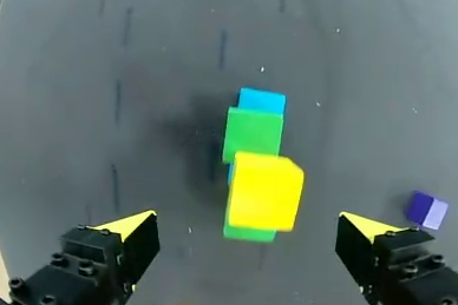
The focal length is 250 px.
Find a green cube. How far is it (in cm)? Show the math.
Position in the image: (254, 132)
Edge pixels: (226, 134), (280, 142)
Span in pixels = √((280 − 226)² + (142 − 134)²) = 55 px
True span ≈ 2.9 cm
Distance = focal length × true span ÷ span in pixels = 250 × 2.9 ÷ 55 = 13.2 cm
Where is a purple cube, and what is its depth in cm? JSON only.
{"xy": [427, 211], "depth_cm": 17.9}
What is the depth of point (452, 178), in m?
0.211
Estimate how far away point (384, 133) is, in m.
0.201
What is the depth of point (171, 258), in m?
0.194
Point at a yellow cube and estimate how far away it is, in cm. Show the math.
Position in the image: (267, 181)
Edge pixels: (230, 188), (299, 196)
Span in pixels = √((299 − 230)² + (196 − 188)²) = 69 px
True span ≈ 3.1 cm
Distance = focal length × true span ÷ span in pixels = 250 × 3.1 ÷ 69 = 11.2 cm
